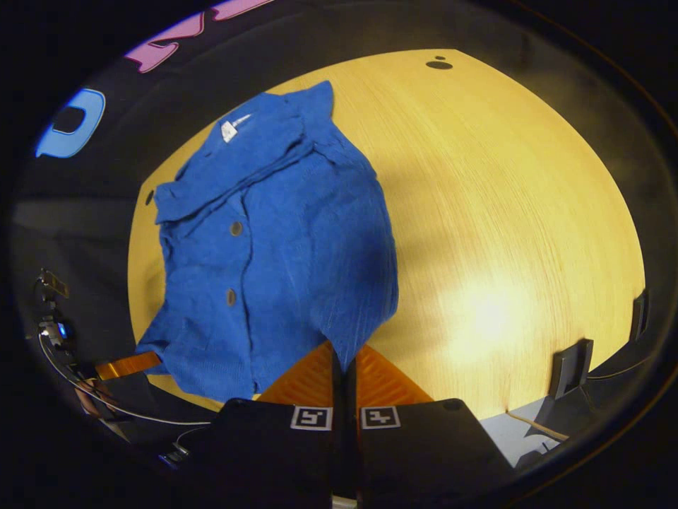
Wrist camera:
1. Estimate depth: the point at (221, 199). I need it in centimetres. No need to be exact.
about 32 centimetres
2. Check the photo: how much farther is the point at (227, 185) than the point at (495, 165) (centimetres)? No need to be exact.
about 12 centimetres
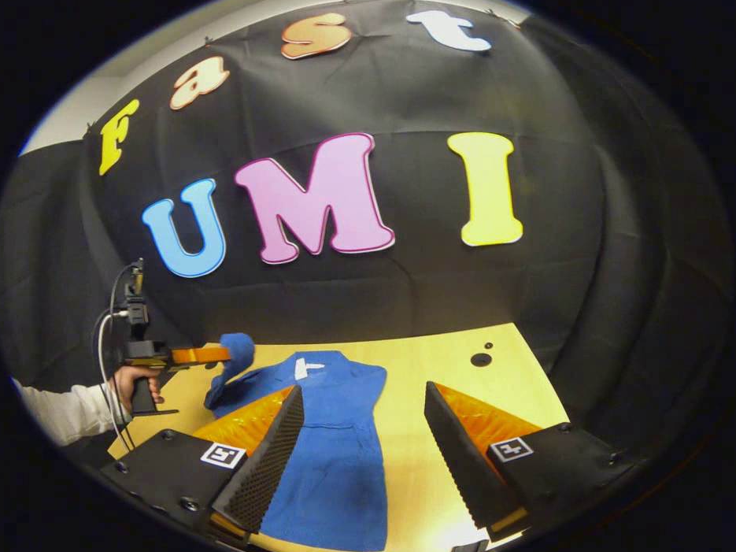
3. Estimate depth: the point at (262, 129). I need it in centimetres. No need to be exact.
about 49 centimetres
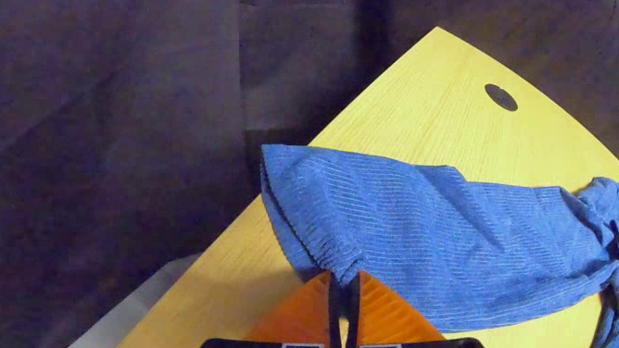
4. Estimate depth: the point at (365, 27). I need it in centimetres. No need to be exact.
about 53 centimetres
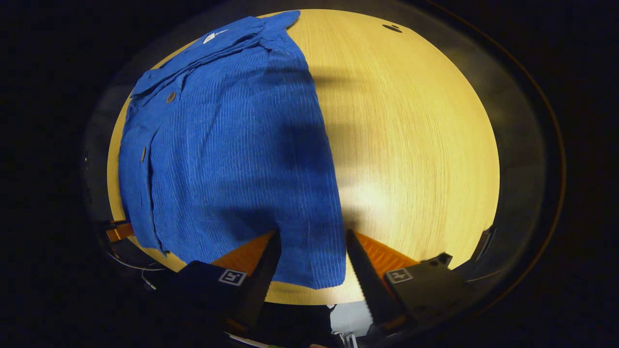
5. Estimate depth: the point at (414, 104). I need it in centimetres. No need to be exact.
about 13 centimetres
